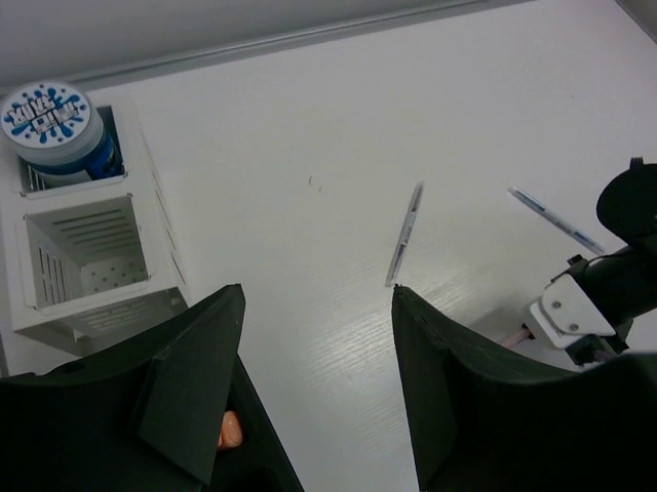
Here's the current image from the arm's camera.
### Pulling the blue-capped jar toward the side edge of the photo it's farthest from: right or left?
right

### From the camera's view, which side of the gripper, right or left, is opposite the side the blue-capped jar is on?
right

